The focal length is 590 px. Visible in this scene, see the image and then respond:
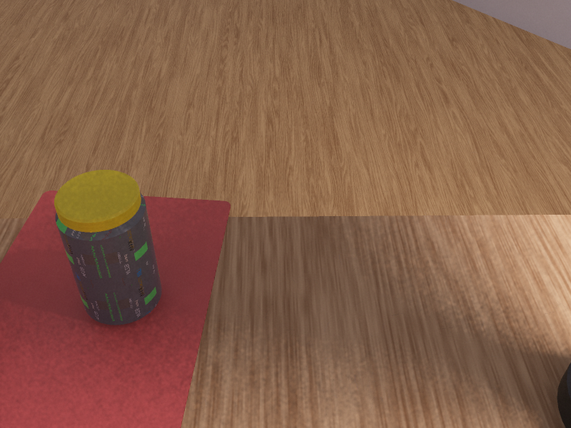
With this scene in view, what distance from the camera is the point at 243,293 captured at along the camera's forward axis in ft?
2.079

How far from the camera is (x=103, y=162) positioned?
6.953 ft

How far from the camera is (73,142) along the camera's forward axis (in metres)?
2.214

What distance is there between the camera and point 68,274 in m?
0.649

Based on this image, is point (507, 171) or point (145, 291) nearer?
point (145, 291)

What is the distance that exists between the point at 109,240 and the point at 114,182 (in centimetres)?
5.8

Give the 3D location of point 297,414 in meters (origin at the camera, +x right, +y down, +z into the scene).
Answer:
(0.011, 0.181, 0.528)

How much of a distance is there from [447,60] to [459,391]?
8.015 feet

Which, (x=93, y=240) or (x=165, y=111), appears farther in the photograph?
(x=165, y=111)

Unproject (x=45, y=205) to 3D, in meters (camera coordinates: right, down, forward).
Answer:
(-0.301, -0.011, 0.735)

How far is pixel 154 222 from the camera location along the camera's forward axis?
713 millimetres

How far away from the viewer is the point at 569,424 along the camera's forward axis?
51.2 cm

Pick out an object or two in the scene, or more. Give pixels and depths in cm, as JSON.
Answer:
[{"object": "jar", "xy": [109, 245], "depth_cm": 52.0}]

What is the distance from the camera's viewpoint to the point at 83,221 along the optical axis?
502mm

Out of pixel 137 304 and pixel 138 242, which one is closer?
pixel 138 242

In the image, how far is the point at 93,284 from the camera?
1.809 ft

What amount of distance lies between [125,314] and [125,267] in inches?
2.47

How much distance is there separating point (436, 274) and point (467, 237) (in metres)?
0.078
